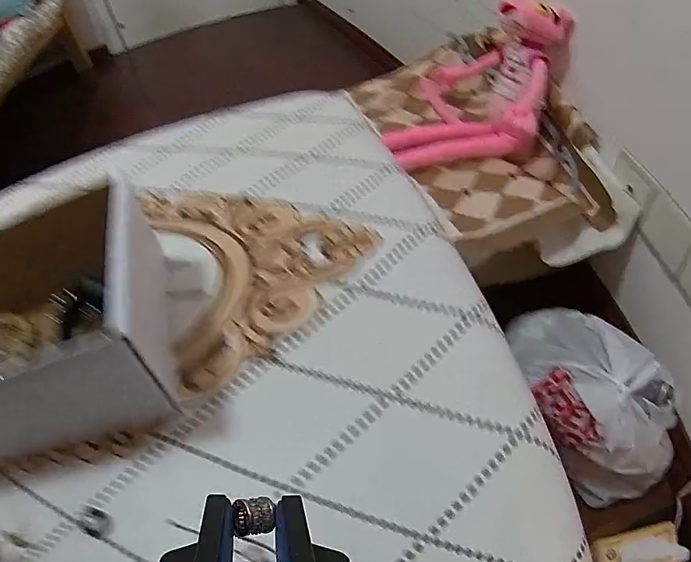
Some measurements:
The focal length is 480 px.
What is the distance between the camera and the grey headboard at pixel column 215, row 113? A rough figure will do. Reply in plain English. I can't tell, because I don't see any grey headboard.
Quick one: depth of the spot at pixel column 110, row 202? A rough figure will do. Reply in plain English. The depth is 0.25 metres.
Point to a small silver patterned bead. column 254, row 517
